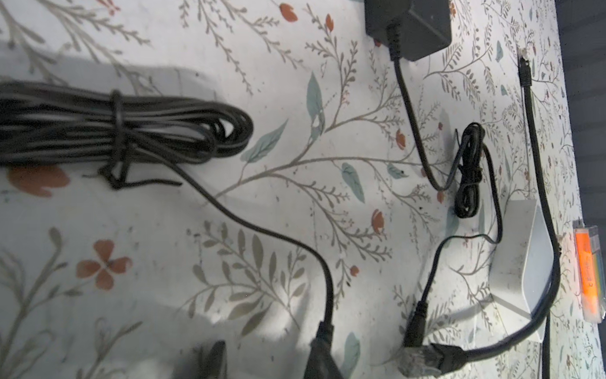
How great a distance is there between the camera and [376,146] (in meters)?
0.170

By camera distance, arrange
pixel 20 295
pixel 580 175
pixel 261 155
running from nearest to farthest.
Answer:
1. pixel 20 295
2. pixel 261 155
3. pixel 580 175

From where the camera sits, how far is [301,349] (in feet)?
0.396

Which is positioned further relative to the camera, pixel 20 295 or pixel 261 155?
pixel 261 155

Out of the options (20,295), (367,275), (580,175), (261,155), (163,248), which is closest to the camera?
(20,295)

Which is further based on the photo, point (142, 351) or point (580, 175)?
point (580, 175)

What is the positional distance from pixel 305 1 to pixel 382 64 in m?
0.063

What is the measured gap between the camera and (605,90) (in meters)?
0.615

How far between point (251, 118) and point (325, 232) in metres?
0.058

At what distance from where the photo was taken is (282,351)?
114 millimetres

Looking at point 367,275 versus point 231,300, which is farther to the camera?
point 367,275

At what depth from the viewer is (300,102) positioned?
0.132 metres

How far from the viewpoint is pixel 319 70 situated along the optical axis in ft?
0.465

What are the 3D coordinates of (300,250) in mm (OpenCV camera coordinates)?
(-2, 24, 125)

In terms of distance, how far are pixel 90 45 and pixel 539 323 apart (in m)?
0.326

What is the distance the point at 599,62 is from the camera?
0.618 m

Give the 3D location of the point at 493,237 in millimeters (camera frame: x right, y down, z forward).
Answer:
(166, 39, 287)

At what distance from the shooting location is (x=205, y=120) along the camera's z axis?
3.61 inches

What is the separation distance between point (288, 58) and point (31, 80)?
91 mm

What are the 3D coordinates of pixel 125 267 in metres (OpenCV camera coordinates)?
(-0.050, 0.020, 0.078)

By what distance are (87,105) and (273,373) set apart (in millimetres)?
103

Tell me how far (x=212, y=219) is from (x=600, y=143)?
784mm

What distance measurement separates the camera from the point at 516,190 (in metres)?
0.347
